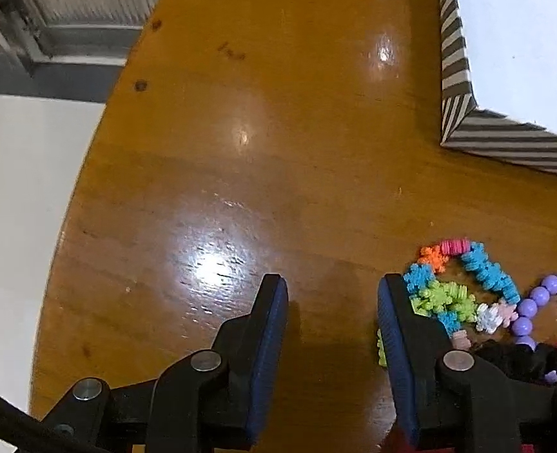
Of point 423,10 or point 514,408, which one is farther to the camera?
point 423,10

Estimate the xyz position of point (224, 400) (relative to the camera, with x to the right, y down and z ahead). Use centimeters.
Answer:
(-1.2, 3.7, 7.8)

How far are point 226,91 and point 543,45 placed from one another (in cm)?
19.7

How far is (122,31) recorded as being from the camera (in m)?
0.99

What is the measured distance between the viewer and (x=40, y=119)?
1.07m

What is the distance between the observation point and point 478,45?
0.604 ft

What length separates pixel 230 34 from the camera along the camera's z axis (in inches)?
7.42

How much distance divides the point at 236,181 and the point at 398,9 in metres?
0.14

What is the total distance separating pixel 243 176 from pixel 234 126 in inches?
0.99

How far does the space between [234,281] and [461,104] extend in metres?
0.12

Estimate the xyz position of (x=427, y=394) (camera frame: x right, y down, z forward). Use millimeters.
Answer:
(29, 36, 73)

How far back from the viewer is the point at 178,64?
183 mm

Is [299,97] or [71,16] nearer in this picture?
[299,97]

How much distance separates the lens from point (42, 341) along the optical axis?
0.488ft

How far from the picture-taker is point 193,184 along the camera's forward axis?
167 mm

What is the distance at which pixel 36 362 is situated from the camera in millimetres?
146

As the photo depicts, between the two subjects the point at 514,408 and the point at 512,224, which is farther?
the point at 512,224

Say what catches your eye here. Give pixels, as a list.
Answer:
- plastic-link bracelet (457, 287)
